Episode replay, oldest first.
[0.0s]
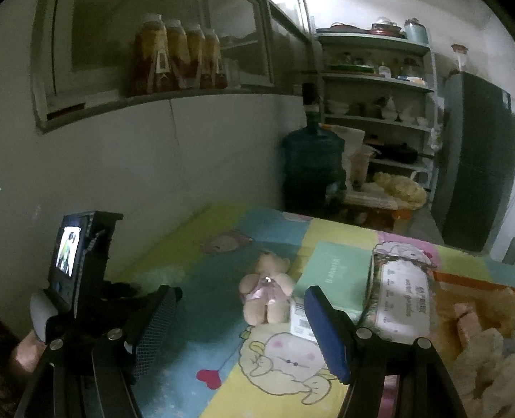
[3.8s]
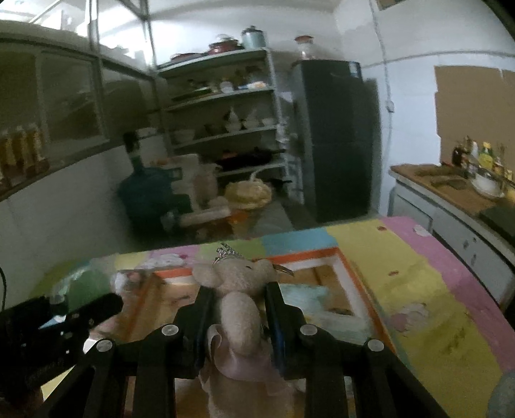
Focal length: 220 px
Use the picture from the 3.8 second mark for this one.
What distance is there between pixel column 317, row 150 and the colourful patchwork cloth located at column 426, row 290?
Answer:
Looks like 65 in.
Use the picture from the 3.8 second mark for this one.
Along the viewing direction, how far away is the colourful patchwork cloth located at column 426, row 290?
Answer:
I'd say 9 in.
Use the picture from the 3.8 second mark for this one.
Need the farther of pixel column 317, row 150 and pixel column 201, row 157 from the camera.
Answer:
The farther one is pixel column 201, row 157.
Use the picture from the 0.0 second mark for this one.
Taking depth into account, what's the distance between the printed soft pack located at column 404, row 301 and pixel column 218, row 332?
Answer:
My estimate is 8 in.
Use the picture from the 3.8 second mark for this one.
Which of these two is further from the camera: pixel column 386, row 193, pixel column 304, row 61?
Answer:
Pixel column 386, row 193, by depth.
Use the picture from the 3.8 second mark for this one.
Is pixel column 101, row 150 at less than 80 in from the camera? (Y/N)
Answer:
Y.
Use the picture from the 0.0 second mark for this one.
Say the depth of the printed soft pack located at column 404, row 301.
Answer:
6 in, roughly.
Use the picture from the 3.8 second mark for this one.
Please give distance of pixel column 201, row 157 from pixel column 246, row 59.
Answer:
Just about 42 in.
